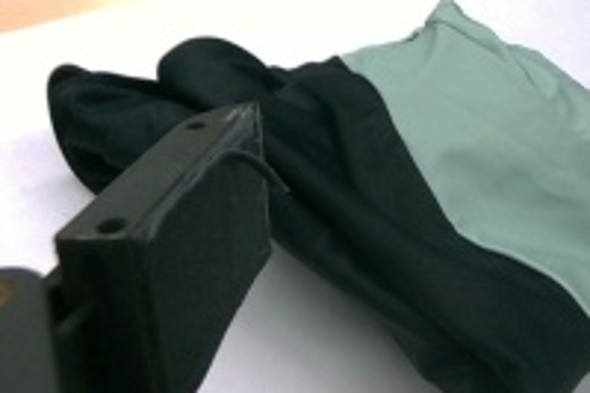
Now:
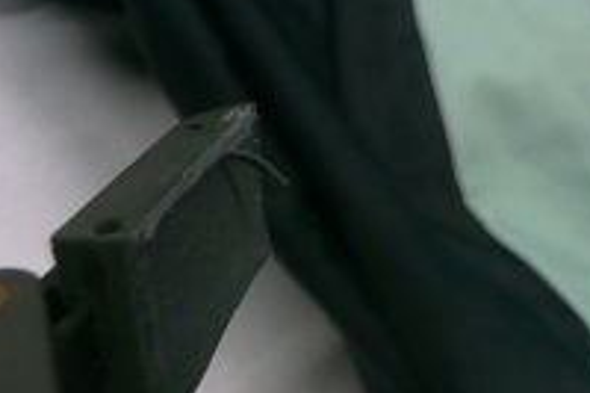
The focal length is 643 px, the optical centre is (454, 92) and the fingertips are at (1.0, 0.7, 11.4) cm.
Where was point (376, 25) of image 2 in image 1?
[370, 141]
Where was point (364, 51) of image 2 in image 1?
[365, 159]
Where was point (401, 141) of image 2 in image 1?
[401, 204]
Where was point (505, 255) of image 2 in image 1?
[491, 255]
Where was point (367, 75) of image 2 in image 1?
[370, 172]
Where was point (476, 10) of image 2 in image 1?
[435, 111]
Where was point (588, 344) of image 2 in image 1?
[567, 298]
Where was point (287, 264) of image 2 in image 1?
[329, 279]
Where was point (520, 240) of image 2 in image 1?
[501, 246]
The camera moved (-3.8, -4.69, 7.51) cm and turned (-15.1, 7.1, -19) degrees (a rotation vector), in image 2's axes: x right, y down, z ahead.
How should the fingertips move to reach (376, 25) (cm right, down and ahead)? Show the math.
Same point in image 1: (370, 141)
Lens distortion: small
Without the rotation = (370, 141) rotated by (15.1, -7.1, 19) degrees = (302, -73)
Shift in y = -73 - 25 = -98 px
Pixels from centre = -73 - 92 = -165 px
Depth = (focal length * move down - pixels from centre * move ahead) / shift = (643 * (-4.69) - (-165) * 7.51) / (-98) = (-3015.67 - (-1239.15)) / (-98) = -1776.52 / (-98) = 18.1 cm
Right of the camera = (x - centre x) * depth / focal length = (376 - 454) * 18.1 / 643 = -2.2 cm
Down from the camera = (y - centre y) * depth / focal length = (25 - 92) * 18.1 / 643 = -1.9 cm
Offset = (right, down, depth) - fingertips = (-2.2, -1.9, 18.1) - (1.0, 0.7, 11.4) = (-3.2, -2.6, 6.7) cm
Between the fingers? no
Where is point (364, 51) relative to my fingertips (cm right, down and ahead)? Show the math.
Same point in image 1: (365, 159)
Lens distortion: small
Without the rotation = (365, 159) rotated by (15.1, -7.1, 19) degrees = (292, -57)
Shift in y = -57 - 51 = -108 px
Pixels from centre = -57 - 92 = -149 px
Depth = (focal length * move down - pixels from centre * move ahead) / shift = (643 * (-4.69) - (-149) * 7.51) / (-108) = (-3015.67 - (-1118.99)) / (-108) = -1896.68 / (-108) = 17.6 cm
Right of the camera = (x - centre x) * depth / focal length = (364 - 454) * 17.6 / 643 = -2.5 cm
Down from the camera = (y - centre y) * depth / focal length = (51 - 92) * 17.6 / 643 = -1.1 cm
Offset = (right, down, depth) - fingertips = (-2.5, -1.1, 17.6) - (1.0, 0.7, 11.4) = (-3.5, -1.8, 6.2) cm
Between the fingers? no
